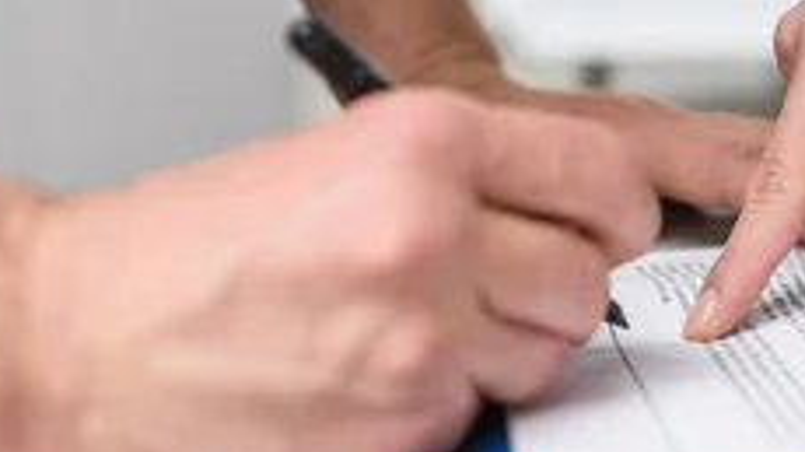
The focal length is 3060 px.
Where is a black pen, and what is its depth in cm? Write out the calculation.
Pixel: (362, 85)
Edges: (292, 26), (631, 327)
Apparent size = sqrt((631 - 292)^2 + (327 - 26)^2) = 453 px
Physical size: about 12.5 cm
Distance from the camera = focal length * physical size / apparent size = 3060 * 12.5 / 453 = 84.4 cm
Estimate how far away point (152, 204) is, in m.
0.622
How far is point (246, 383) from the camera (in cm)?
61.3
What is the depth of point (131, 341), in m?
0.610
